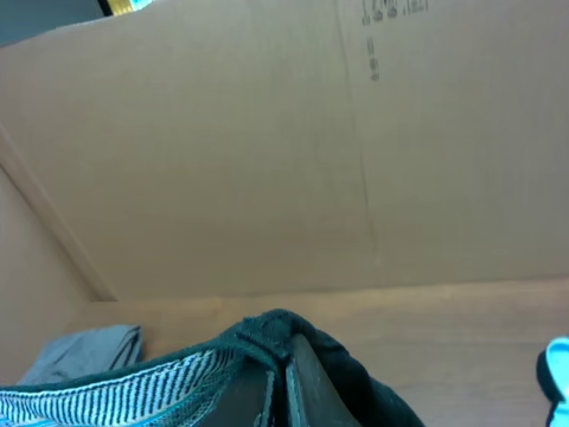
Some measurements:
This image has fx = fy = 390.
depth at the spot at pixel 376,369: 758 mm
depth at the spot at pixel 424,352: 760 mm
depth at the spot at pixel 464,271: 867 mm
